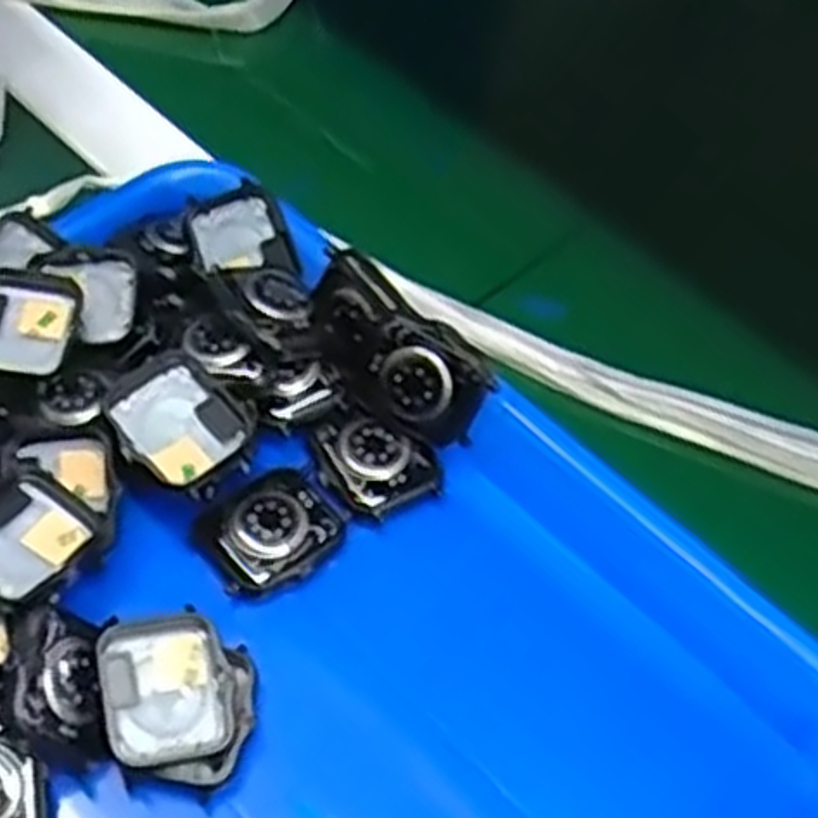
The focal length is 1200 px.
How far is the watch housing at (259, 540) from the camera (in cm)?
38.8
